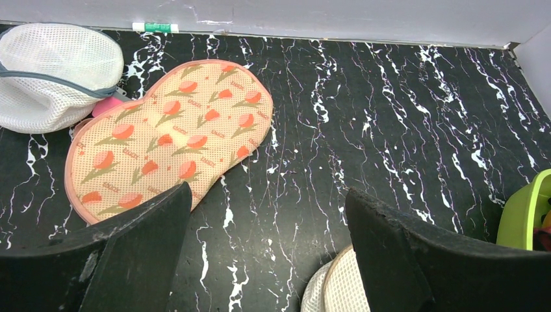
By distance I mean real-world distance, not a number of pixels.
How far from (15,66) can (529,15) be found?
0.993 m

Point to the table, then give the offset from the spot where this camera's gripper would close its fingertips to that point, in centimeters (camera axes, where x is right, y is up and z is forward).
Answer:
(267, 195), offset (-0.3, -3.6, 27.5)

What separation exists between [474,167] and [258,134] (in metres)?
0.411

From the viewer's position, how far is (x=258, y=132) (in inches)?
17.27

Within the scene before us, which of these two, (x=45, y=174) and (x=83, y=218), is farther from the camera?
(x=45, y=174)

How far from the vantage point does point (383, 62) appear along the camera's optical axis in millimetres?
593

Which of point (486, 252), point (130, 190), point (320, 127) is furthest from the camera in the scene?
point (320, 127)

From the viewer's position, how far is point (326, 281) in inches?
13.64

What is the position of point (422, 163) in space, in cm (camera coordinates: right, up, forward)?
(27.2, -0.9, 50.1)

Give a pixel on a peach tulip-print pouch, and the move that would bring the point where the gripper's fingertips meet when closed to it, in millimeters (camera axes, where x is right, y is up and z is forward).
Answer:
(169, 136), offset (-142, 51, 249)

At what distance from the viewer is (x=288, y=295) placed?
37.2 cm

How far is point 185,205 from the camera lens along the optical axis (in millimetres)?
142

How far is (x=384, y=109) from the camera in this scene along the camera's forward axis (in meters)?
0.538

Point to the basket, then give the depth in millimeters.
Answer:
(520,215), 418 millimeters

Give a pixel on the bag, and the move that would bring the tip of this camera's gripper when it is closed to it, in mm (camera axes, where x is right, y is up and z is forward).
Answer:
(332, 288), offset (78, -142, 195)

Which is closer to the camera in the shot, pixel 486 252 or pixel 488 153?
pixel 486 252

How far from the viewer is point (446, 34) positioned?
646mm

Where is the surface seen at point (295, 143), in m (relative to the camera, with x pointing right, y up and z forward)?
(0.043, 0.026, 0.472)

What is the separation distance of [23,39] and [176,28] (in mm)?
232

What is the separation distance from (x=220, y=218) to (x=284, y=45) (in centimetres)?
36.4

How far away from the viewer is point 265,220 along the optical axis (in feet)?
1.340
